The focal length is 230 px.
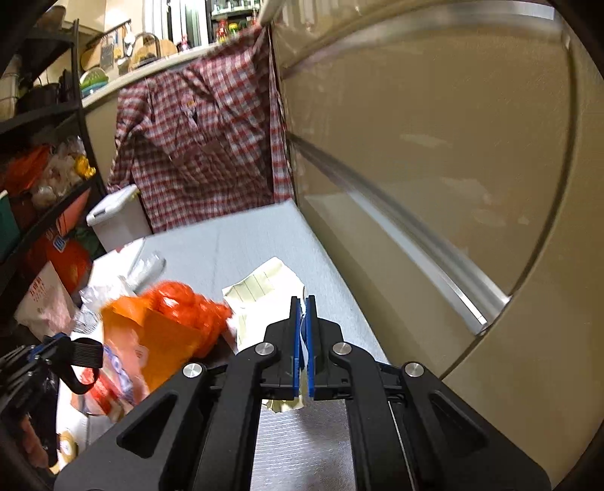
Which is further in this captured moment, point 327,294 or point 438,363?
point 327,294

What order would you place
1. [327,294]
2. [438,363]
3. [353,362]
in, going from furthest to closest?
[327,294], [438,363], [353,362]

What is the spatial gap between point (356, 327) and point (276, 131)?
53.7 centimetres

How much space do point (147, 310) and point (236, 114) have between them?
58.9 cm

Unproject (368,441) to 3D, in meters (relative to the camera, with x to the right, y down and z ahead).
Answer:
(0.016, 0.046, 0.039)

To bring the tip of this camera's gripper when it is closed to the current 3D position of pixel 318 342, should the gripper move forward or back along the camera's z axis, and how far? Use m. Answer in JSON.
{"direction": "back", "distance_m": 0.046}

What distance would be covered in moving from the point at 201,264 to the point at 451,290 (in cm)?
36.5

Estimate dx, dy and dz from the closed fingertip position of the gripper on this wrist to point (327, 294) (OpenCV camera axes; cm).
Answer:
(3.3, 2.6, 17.5)

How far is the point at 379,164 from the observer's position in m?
0.198

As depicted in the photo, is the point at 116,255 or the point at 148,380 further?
the point at 116,255

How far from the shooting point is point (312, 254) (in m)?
0.371

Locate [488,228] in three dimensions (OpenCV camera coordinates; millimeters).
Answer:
(104, -11, 98)

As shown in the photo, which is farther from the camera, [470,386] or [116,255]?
[116,255]

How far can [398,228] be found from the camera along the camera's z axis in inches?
7.65

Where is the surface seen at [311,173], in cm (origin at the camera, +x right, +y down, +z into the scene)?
(1.8, -14.4, 43.5)

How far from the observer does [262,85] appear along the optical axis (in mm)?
532

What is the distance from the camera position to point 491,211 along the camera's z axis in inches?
3.69

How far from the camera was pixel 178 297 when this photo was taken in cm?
20.2

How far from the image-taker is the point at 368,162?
218 mm

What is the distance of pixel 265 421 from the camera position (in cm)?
17.6

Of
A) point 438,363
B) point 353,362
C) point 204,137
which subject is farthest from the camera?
point 204,137

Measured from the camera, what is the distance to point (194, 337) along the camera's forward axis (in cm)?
19.4

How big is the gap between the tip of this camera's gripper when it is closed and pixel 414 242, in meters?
0.111

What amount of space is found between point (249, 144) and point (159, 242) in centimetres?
37.4

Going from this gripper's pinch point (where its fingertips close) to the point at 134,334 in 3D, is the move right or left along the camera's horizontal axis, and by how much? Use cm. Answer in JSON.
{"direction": "left", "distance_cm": 16.5}

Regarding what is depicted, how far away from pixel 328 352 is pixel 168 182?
1.040 m

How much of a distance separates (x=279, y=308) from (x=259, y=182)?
0.621 m
